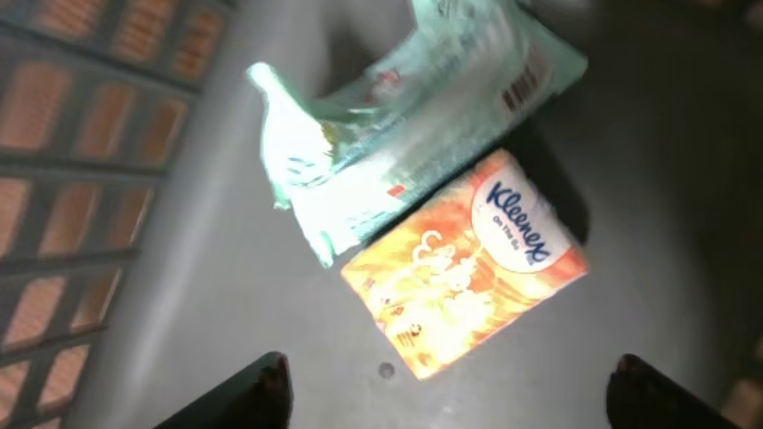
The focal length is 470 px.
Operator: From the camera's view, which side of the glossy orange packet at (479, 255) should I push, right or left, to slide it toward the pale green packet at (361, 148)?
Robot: right
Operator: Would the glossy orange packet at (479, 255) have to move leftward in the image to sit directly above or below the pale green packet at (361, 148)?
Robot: yes
